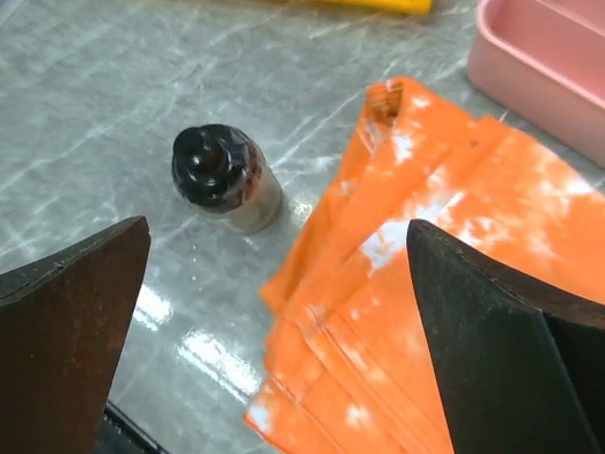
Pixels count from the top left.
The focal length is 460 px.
Please check if the dark bottle seen at (221, 173)'s width goes beyond 2.7 centimetres. (Y/N) -> Y
Tell me the distance between the dark bottle seen at (221, 173) and the orange cloth seen at (349, 387). Reply in plain English. -> My estimate is 17.4 centimetres.
Estimate how far from the lens the dark bottle seen at (221, 173) is. Reply in plain English. -> About 28.5 centimetres from the camera.
